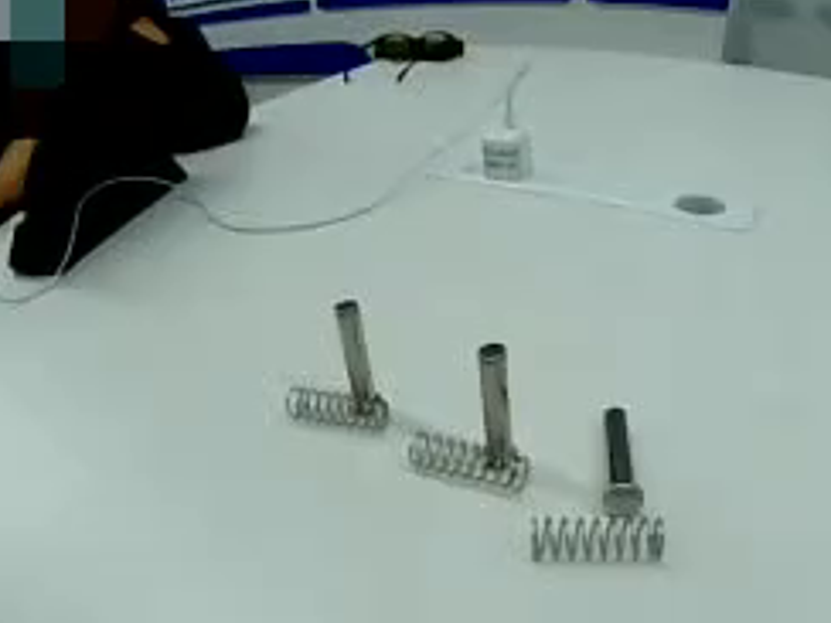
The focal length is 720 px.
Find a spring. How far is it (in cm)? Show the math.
Location: (556, 536)
Endpoints: (532, 537), (662, 537)
Size in the image = 662 − 532 = 130 px
Actual size ≈ 5.0 cm
Depth = focal length × actual size ÷ size in the image = 720 × 5.0 ÷ 130 = 27.7 cm
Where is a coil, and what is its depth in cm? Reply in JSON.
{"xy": [338, 410], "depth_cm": 35.7}
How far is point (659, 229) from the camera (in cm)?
50.1
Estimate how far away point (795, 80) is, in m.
0.901
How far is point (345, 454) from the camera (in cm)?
33.1
